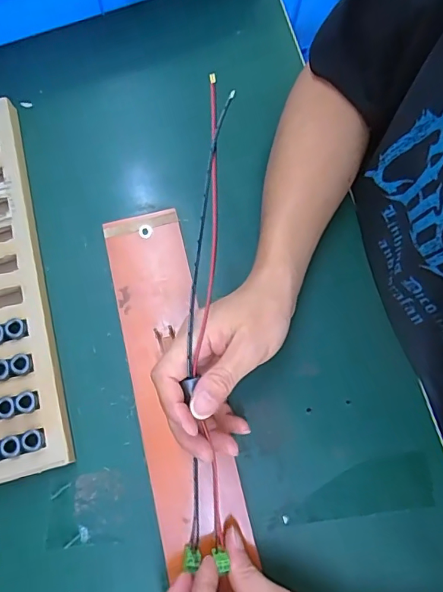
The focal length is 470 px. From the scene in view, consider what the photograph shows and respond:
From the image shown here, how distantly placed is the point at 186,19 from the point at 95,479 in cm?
49.6

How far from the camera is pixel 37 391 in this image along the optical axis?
38.9 cm

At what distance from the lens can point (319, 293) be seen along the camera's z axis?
0.45 meters

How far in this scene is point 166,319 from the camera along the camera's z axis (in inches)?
16.81

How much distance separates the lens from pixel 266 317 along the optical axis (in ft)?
1.20

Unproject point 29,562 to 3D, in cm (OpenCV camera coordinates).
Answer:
(-15.9, 21.6, 37.8)

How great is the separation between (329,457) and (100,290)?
250 millimetres

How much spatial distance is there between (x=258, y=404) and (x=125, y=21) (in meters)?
0.45

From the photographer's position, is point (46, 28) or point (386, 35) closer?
point (386, 35)

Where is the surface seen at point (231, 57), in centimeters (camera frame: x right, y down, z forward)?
(0.8, -26.8, 52.4)

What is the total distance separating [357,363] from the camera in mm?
439

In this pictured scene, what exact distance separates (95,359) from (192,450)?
0.433 feet

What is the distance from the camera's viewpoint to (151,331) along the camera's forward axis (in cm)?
42.5

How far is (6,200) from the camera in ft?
1.43

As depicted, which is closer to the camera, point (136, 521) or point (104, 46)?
point (136, 521)

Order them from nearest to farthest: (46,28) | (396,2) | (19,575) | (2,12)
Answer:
(396,2) → (19,575) → (2,12) → (46,28)

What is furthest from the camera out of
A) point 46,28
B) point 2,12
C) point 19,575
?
point 46,28

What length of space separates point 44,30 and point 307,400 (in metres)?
0.48

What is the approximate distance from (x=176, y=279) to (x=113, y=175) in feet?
0.44

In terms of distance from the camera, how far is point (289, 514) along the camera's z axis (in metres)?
0.40

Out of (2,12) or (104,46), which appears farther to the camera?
(104,46)

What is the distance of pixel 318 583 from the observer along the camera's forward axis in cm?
38.7

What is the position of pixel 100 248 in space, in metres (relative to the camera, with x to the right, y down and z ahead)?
(-0.120, -0.046, 0.447)
